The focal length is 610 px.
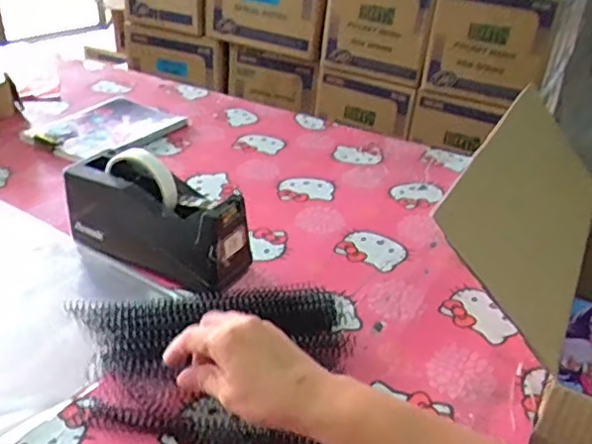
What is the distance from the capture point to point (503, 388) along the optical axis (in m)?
0.540

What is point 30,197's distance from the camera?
2.607ft

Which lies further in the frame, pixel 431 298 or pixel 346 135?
pixel 346 135

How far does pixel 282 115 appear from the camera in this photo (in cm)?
110.8

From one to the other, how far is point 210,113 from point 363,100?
0.820 meters

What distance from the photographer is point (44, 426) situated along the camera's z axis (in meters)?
0.476

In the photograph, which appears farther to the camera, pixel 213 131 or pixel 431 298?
pixel 213 131

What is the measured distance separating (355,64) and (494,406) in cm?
139.1

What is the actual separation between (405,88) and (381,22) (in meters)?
0.195

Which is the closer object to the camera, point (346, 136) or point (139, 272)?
point (139, 272)

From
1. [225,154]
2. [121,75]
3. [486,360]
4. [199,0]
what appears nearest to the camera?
[486,360]

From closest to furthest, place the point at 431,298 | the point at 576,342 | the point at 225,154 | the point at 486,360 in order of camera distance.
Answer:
the point at 486,360
the point at 431,298
the point at 576,342
the point at 225,154

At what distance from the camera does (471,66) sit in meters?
1.641

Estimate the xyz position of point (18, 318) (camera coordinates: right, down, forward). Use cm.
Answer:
(-26.6, 9.3, 58.1)

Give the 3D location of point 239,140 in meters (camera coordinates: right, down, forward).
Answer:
(-0.092, -0.133, 0.983)

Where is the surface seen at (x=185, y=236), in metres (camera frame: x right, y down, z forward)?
(-0.113, 0.015, 0.625)

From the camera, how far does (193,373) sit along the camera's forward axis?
44.4cm

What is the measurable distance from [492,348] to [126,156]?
1.362 feet

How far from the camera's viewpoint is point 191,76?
2.148 metres

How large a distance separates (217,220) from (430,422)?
302 mm

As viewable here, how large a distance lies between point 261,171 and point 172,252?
0.297m

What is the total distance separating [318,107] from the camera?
1.895m

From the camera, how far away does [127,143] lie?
926mm
